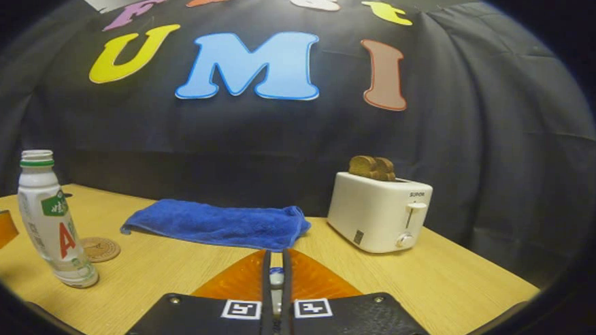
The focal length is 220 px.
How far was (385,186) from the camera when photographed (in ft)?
1.095

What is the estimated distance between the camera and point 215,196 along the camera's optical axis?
544 mm

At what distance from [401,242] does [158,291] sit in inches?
14.13

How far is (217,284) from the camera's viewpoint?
8.5 cm

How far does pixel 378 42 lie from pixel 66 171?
1118mm

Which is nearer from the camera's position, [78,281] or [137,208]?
[78,281]

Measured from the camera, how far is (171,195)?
0.538 meters

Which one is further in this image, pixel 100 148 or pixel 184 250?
pixel 100 148

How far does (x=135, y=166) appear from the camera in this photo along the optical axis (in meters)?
0.519

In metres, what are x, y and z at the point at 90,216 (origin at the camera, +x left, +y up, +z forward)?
(0.423, -0.106, 0.302)

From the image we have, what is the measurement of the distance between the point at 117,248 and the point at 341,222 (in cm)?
42.3

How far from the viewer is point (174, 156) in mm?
522

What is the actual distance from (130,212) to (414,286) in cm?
56.0

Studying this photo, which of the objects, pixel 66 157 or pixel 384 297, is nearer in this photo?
pixel 384 297

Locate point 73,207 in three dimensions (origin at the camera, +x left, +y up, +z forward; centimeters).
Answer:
(52.8, -9.3, 32.0)

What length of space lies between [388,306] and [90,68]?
0.980 metres

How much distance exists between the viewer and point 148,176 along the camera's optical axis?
526 millimetres

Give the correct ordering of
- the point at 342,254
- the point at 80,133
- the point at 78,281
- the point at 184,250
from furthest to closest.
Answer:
the point at 80,133, the point at 342,254, the point at 184,250, the point at 78,281

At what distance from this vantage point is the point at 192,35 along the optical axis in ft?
1.654

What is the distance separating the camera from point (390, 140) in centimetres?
56.0

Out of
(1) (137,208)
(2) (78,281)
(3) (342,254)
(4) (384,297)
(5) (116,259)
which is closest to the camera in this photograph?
(4) (384,297)

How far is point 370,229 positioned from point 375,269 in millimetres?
81

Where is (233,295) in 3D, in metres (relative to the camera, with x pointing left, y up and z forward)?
(0.026, -0.062, 0.078)
